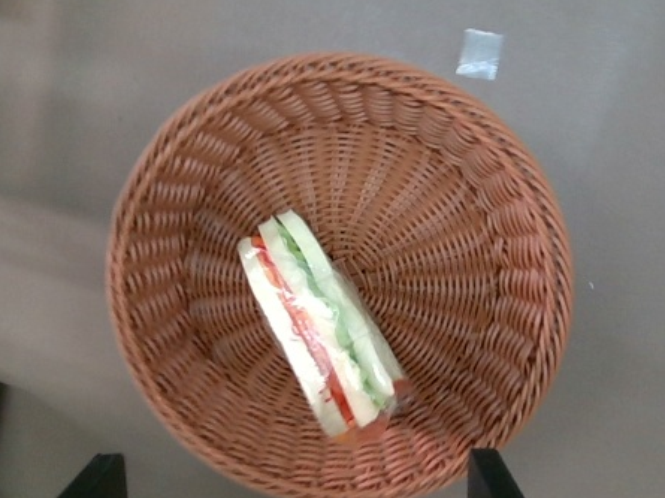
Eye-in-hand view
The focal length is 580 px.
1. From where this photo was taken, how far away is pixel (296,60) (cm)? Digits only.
33.9
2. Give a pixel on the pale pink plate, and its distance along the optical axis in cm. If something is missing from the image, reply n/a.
n/a
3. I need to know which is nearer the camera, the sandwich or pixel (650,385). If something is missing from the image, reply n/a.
sandwich
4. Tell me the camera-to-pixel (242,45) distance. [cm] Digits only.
39.7
